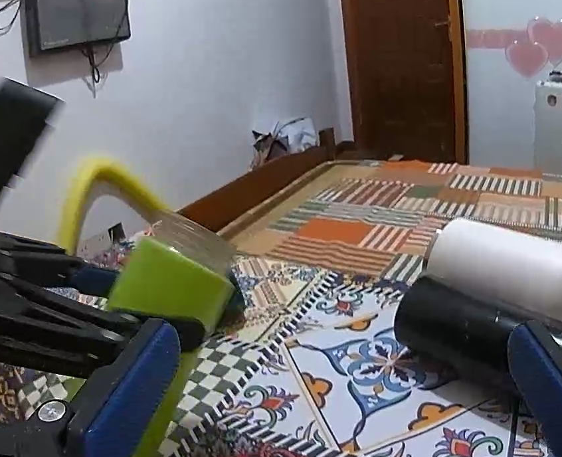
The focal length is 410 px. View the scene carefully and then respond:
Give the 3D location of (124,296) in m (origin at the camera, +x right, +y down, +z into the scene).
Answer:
(-0.077, 0.033, 0.190)

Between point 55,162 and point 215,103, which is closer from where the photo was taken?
point 55,162

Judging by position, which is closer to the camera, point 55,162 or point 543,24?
point 55,162

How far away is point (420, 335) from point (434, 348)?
0.59 inches

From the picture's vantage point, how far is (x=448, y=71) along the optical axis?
243.5cm

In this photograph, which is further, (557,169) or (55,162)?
(557,169)

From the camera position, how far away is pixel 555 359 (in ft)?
0.280

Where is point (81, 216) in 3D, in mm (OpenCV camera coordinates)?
(-727, -39, 1367)

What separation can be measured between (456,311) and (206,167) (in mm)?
1747

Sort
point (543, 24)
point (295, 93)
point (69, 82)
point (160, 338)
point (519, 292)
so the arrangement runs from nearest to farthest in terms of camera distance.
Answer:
point (160, 338) → point (519, 292) → point (69, 82) → point (543, 24) → point (295, 93)

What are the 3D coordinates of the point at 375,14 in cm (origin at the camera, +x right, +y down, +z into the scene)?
(62.4, -150.1, 255.4)

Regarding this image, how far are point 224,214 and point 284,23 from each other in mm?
1687

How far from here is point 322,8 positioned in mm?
2614

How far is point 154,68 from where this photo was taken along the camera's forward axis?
61.20 inches

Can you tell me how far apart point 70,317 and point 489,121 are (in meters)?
2.208

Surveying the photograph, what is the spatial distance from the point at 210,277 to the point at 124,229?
4.877 ft

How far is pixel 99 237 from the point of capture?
1.458 meters

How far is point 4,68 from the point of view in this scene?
102.1 centimetres

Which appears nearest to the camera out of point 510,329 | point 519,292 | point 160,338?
point 160,338

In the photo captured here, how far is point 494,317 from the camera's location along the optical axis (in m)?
0.245

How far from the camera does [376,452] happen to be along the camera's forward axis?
23.2cm

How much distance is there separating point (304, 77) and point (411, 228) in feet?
6.168

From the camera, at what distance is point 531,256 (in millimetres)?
272
